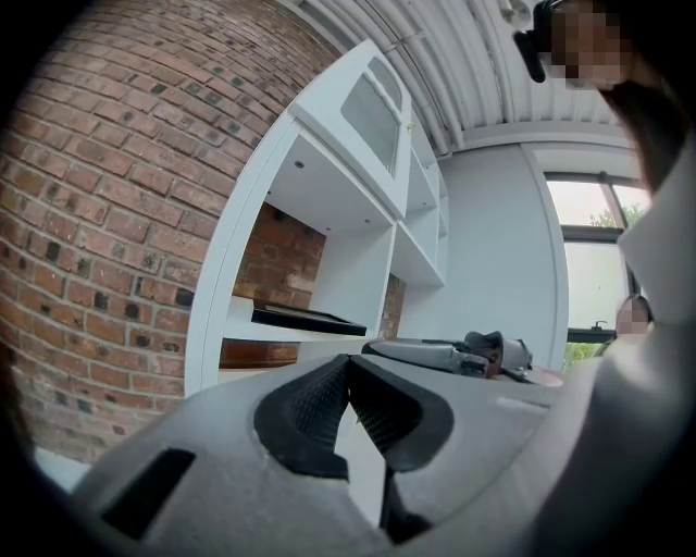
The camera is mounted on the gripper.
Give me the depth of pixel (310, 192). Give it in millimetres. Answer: 286 millimetres.
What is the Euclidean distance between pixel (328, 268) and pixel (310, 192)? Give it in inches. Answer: 8.2 inches.
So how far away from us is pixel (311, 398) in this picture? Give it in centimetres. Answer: 6.6 centimetres.
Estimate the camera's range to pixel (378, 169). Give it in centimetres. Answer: 26.1 centimetres.
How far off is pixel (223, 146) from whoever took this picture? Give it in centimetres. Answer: 30.1 centimetres.
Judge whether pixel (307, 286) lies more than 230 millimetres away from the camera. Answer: Yes.
